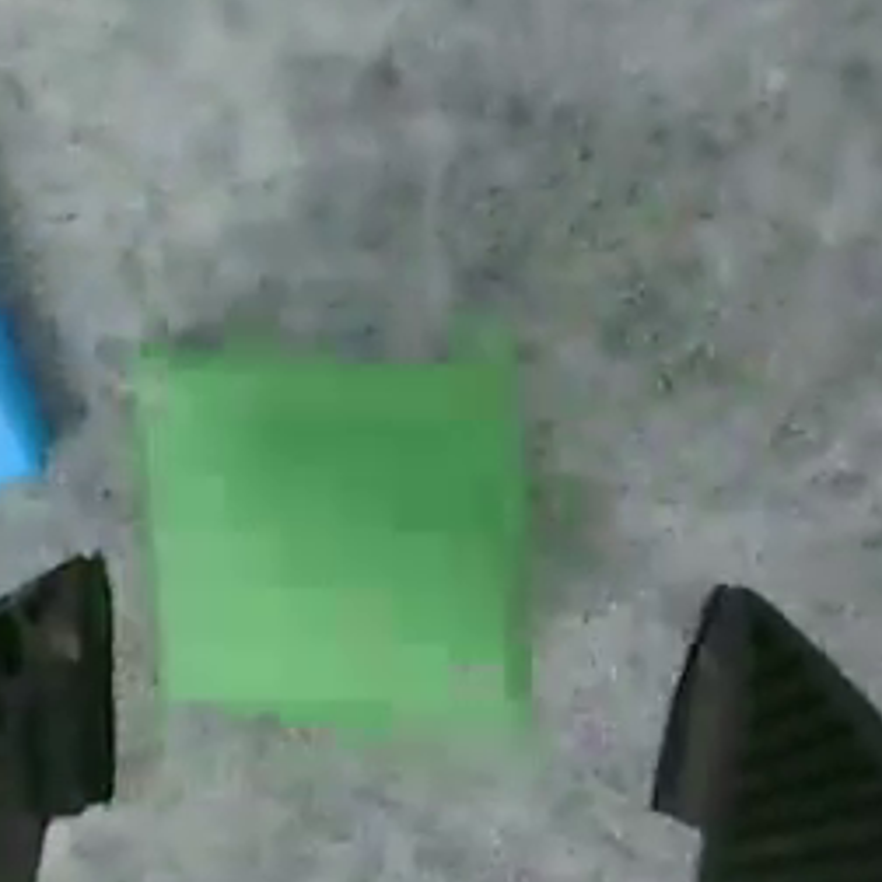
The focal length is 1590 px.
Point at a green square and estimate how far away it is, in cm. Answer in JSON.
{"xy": [337, 502], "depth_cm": 14.5}
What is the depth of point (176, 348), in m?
0.15
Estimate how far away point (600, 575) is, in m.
0.15
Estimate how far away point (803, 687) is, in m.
0.11
